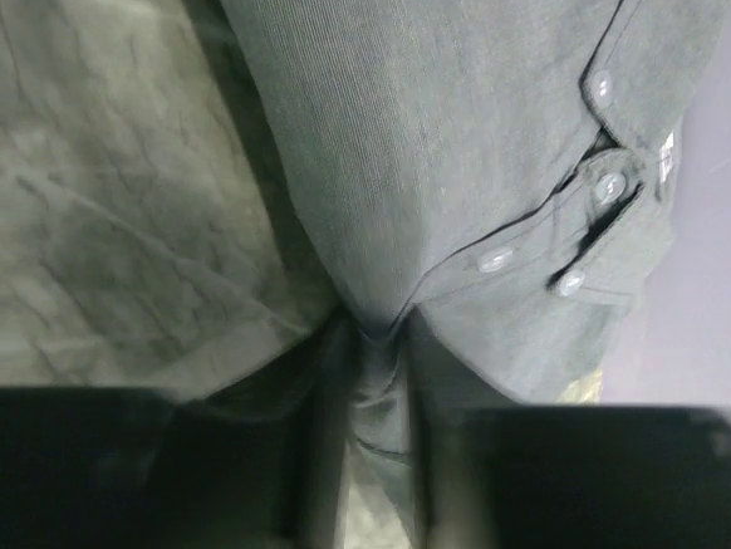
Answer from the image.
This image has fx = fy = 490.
From the end effector fingertips to the small pale button near (x=492, y=260) it is four centimetres.
